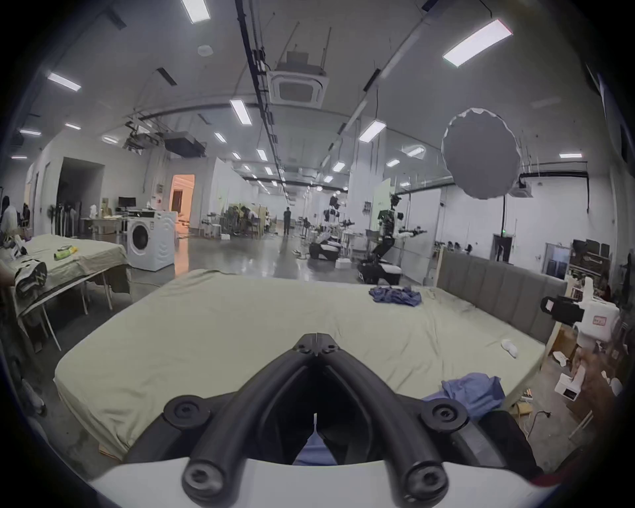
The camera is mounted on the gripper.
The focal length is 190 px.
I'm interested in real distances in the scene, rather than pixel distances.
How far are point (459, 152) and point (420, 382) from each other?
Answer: 1.84 m
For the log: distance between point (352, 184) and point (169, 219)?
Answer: 5.74 m
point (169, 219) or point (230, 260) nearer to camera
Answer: point (169, 219)
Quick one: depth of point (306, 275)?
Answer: 3.07 m
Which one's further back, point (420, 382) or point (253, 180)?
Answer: point (253, 180)
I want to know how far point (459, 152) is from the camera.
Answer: 1.22 m
